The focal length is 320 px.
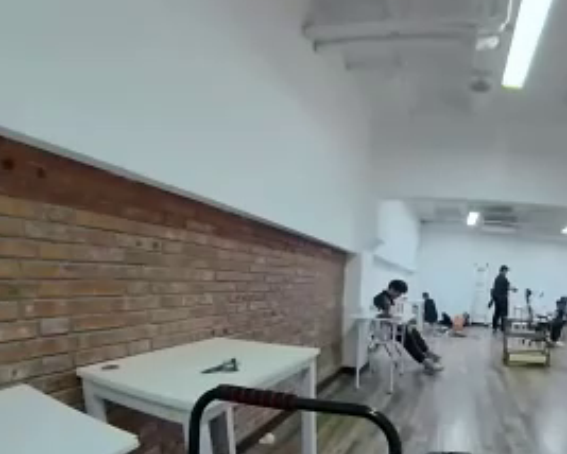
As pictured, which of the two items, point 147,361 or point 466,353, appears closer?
point 147,361

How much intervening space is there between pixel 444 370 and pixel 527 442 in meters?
2.009

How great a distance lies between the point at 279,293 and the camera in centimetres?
236.2

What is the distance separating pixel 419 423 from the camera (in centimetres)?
197.2

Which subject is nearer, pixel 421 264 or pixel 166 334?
pixel 166 334

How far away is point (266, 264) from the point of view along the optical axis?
222.7 cm

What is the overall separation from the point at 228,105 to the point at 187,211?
0.523m

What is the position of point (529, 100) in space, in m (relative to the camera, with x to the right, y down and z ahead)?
(2.614, -1.662, 2.964)

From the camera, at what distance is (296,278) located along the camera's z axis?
8.479 ft

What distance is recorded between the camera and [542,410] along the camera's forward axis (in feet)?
5.807

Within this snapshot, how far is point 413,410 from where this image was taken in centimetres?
224.2

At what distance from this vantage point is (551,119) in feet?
9.317

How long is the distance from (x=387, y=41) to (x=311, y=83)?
0.611 meters

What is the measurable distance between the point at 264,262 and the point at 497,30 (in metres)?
2.105

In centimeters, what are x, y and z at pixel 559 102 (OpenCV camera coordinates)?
(293.6, -168.3, 278.6)

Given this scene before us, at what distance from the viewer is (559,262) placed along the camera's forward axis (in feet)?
13.110

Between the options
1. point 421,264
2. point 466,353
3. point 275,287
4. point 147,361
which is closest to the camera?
point 147,361

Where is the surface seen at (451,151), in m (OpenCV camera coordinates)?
(1.787, -0.935, 3.328)

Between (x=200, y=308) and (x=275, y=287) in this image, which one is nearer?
(x=200, y=308)

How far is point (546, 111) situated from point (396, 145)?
1859 mm

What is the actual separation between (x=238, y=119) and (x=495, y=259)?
485.6cm

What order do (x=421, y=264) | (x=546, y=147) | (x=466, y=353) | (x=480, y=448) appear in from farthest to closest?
(x=421, y=264), (x=466, y=353), (x=546, y=147), (x=480, y=448)

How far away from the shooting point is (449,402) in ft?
7.560
